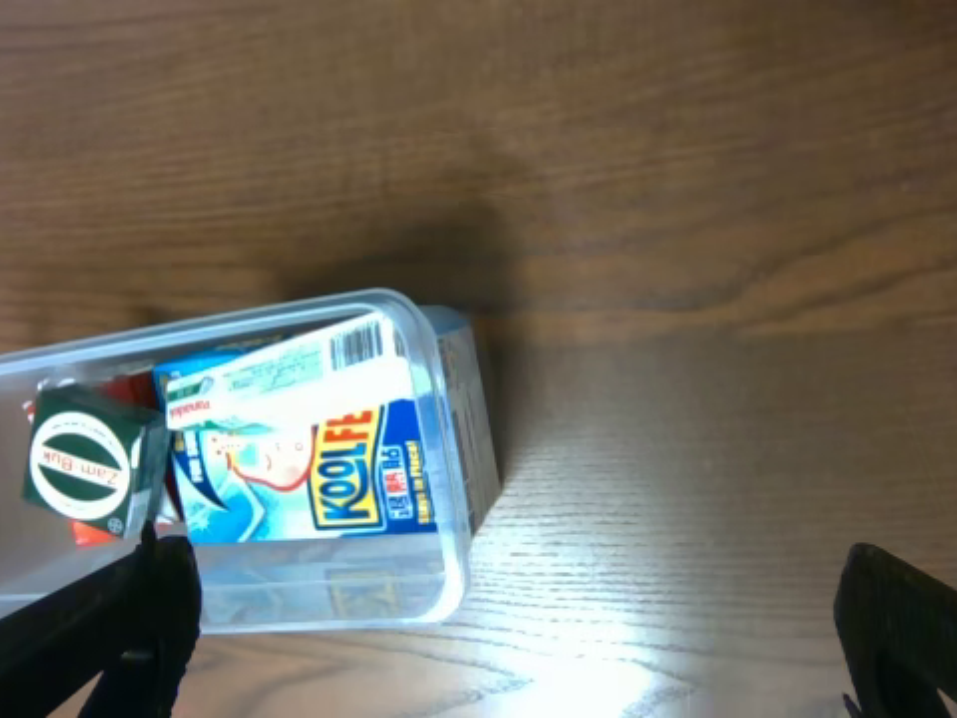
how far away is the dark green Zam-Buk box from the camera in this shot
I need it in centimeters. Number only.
32.0
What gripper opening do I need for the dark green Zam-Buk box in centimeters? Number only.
6.6
